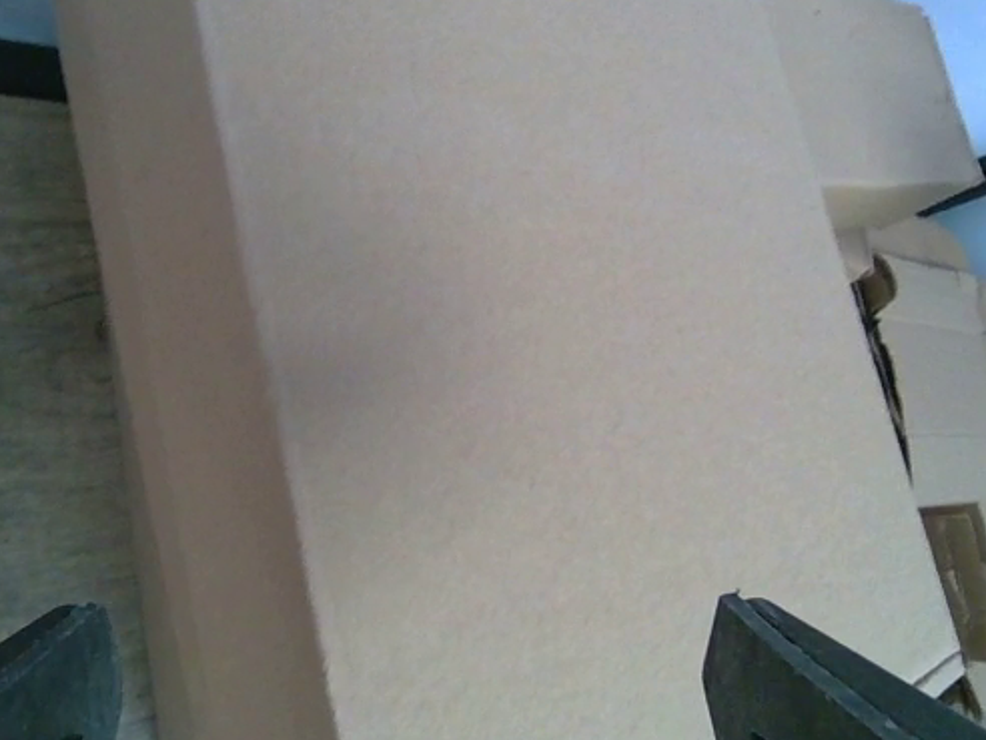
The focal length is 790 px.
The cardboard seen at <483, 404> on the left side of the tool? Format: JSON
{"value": false}
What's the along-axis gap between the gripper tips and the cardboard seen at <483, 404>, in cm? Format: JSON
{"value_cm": 5.1}
